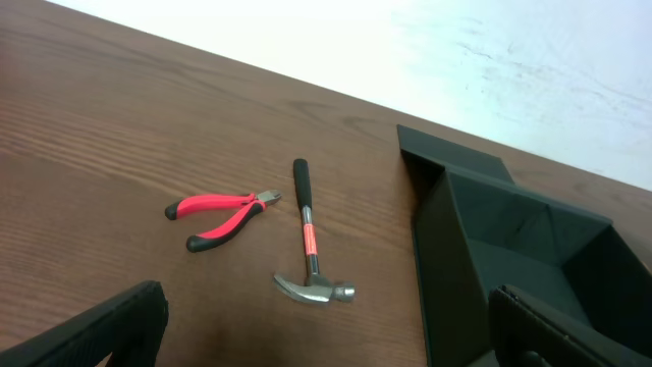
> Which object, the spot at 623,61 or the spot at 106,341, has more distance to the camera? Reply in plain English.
Between the spot at 623,61 and the spot at 106,341, the one lying at greater depth is the spot at 623,61.
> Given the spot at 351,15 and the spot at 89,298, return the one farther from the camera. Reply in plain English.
Looking at the spot at 351,15 and the spot at 89,298, the one further back is the spot at 351,15.
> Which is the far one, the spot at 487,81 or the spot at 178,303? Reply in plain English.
Of the spot at 487,81 and the spot at 178,303, the one sitting further away is the spot at 487,81.
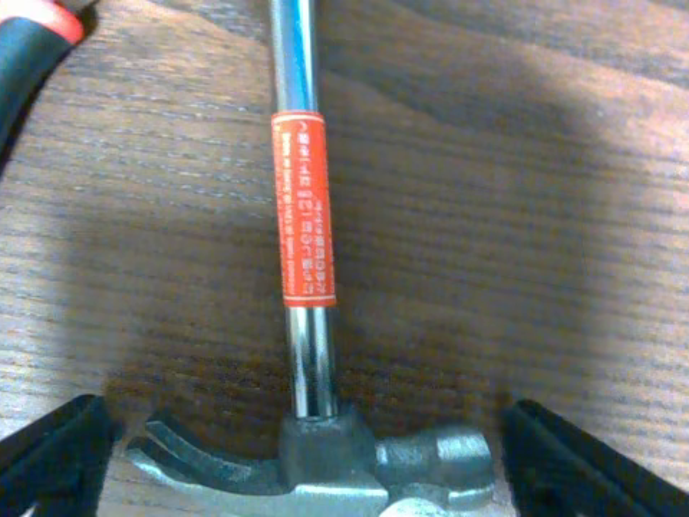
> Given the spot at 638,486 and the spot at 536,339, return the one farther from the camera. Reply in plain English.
Looking at the spot at 638,486 and the spot at 536,339, the one further back is the spot at 536,339.
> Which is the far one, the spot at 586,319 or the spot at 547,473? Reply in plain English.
Of the spot at 586,319 and the spot at 547,473, the one sitting further away is the spot at 586,319.
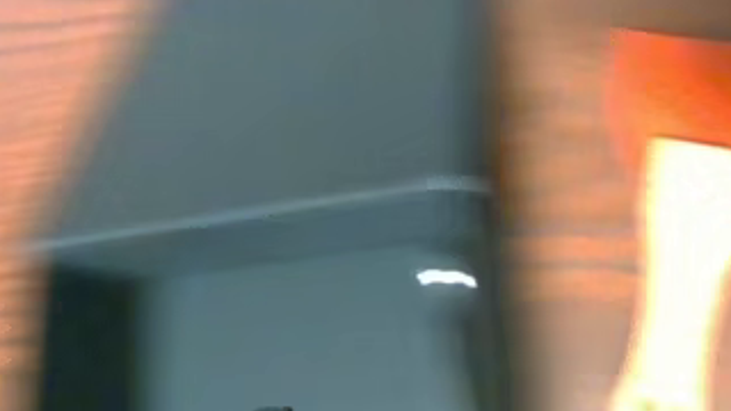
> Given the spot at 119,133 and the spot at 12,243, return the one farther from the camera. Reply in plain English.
Looking at the spot at 119,133 and the spot at 12,243, the one further back is the spot at 12,243.
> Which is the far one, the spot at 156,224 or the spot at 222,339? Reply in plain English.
Of the spot at 156,224 and the spot at 222,339, the one sitting further away is the spot at 222,339.
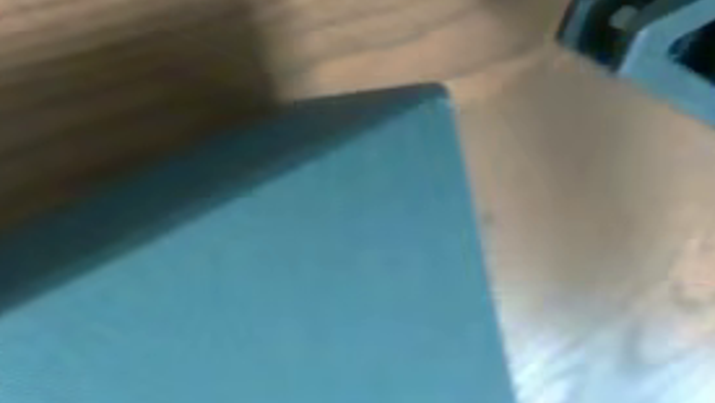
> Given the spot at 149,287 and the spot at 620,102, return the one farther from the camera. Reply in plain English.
Looking at the spot at 149,287 and the spot at 620,102, the one further back is the spot at 620,102.
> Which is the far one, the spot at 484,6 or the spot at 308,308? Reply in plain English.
Of the spot at 484,6 and the spot at 308,308, the one sitting further away is the spot at 484,6.
